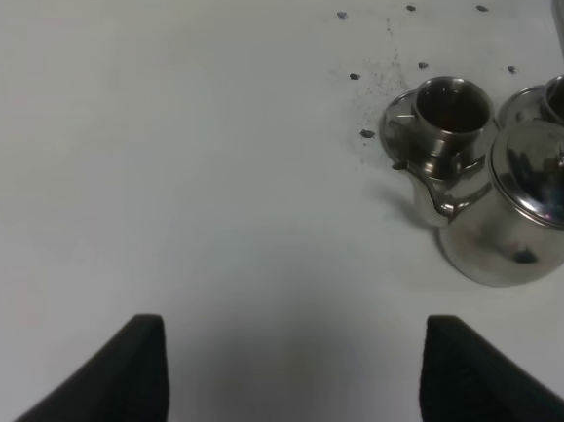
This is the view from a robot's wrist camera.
Tell me the sideways offset of the cup at x=449, y=112 relative to the end effector. I need it in cm. Tell me briefly. Should be 12.5 cm to the right.
Going 20 cm along the direction the fingers point: short of the cup at x=449, y=112 still? yes
